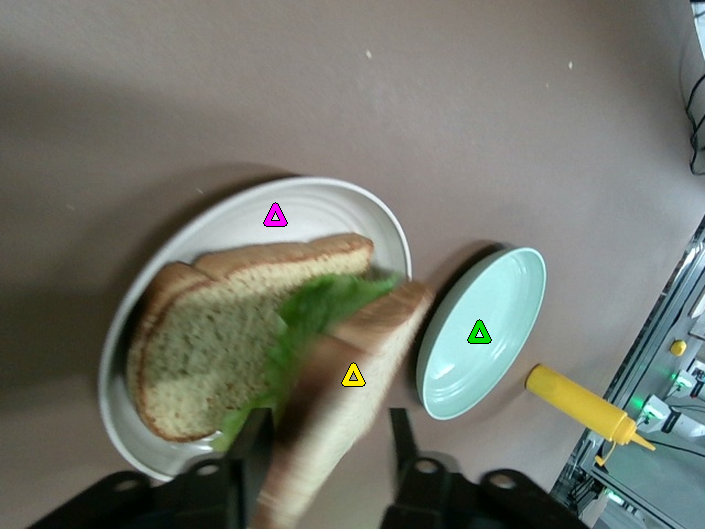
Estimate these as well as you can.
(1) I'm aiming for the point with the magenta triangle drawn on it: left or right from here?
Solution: Hmm, left.
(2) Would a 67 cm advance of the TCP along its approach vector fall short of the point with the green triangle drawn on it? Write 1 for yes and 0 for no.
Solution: 0
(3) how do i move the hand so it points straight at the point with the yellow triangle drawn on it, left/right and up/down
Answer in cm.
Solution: Shift 0.9 cm right and 2.7 cm up.
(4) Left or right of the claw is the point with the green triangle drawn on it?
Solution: I'd say right.
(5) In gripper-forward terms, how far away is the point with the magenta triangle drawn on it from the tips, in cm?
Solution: Roughly 7.1 cm ahead of the tips.
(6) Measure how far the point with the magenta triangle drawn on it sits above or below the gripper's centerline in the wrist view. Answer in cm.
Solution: Moving 8.6 cm up aligns it.
